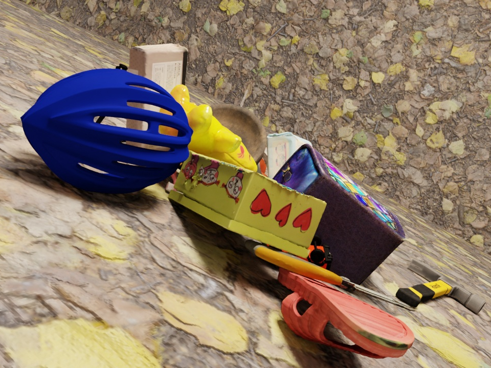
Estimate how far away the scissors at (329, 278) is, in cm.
57.8
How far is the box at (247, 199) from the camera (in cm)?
62.8
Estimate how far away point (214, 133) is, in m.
0.734
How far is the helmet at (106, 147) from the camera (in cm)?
61.6
